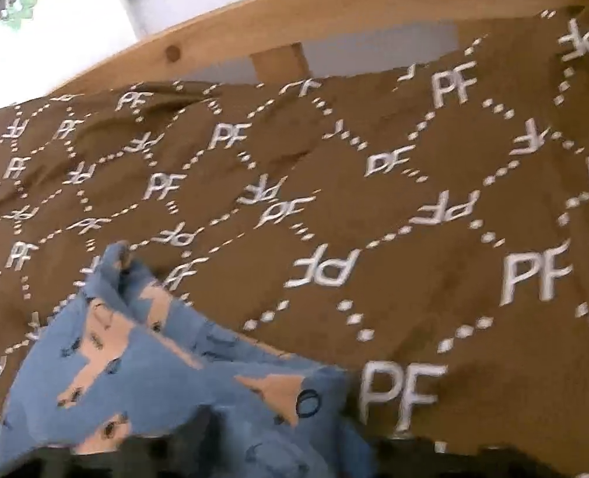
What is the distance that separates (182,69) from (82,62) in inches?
9.42

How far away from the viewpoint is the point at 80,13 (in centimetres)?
49.3

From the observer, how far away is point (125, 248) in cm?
28.6

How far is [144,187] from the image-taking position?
374 mm

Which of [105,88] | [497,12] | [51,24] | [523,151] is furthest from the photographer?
[51,24]

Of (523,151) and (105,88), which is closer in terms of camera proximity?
(523,151)

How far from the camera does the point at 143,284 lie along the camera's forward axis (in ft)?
0.840

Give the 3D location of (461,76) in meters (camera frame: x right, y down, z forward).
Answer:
(0.108, -0.110, 0.258)

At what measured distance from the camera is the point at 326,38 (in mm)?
354

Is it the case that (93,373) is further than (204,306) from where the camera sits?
No

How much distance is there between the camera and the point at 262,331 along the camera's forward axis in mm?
197

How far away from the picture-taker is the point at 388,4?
12.35 inches

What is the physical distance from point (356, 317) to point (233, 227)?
136mm

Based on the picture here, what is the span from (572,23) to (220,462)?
279 millimetres

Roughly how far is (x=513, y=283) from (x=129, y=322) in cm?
17.3

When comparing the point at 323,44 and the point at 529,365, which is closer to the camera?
the point at 529,365

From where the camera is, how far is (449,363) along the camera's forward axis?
5.66 inches

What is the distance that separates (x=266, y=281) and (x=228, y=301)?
22 mm

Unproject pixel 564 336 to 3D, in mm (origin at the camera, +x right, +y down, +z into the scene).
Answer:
(93, 29, 126)

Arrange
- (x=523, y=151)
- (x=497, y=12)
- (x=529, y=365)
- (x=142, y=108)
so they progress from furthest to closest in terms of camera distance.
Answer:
(x=142, y=108) → (x=497, y=12) → (x=523, y=151) → (x=529, y=365)

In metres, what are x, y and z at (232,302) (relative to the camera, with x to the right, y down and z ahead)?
(-0.031, 0.032, 0.219)

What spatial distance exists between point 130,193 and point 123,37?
267mm

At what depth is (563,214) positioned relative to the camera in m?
0.158
